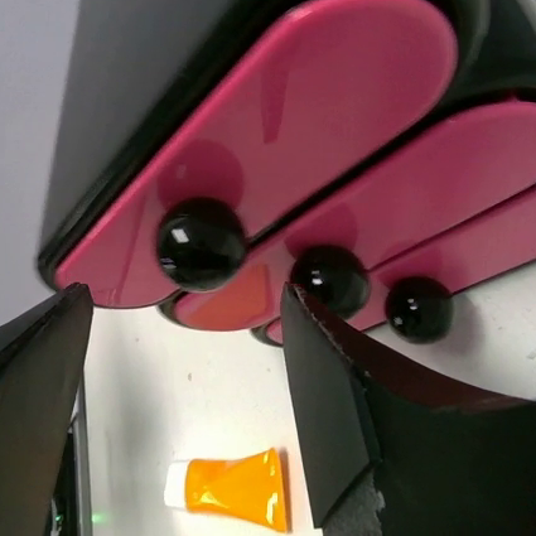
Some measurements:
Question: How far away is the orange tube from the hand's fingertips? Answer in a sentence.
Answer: That's about 214 mm.

